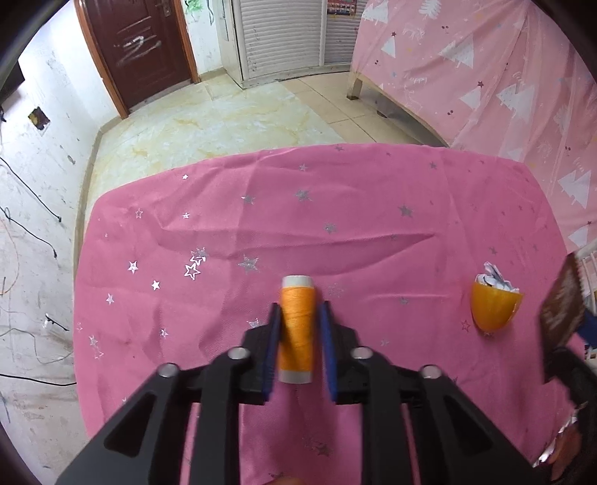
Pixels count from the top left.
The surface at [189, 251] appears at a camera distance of 14.2 cm.
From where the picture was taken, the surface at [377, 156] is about 18.0 cm away.
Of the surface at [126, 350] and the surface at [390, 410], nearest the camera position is the surface at [390, 410].
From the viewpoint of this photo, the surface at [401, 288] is 13.5 cm away.
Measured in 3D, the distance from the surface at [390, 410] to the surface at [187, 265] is 13.8 cm.
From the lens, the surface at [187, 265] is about 13.8 cm away.
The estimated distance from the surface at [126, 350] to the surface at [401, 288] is 18.8 cm.
